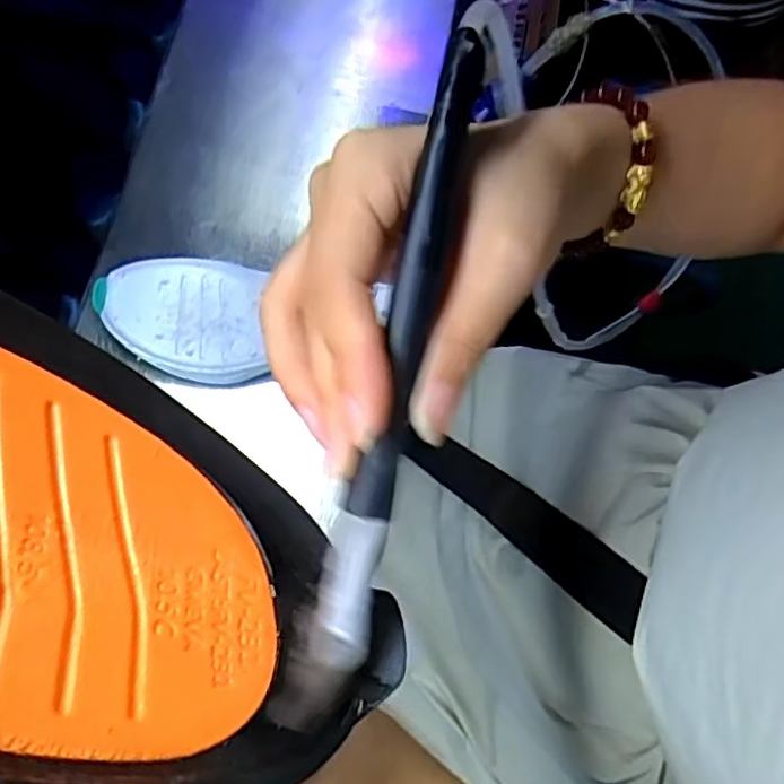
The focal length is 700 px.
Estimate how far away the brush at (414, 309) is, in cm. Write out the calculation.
Edges: (482, 49), (300, 731)
Real size across the line of sight ≈ 18.0 cm
Size in the image = √((482 − 300)² + (731 − 49)²) = 706 px
Depth = focal length × real size ÷ size in the image = 700 × 18.0 ÷ 706 = 17.8 cm
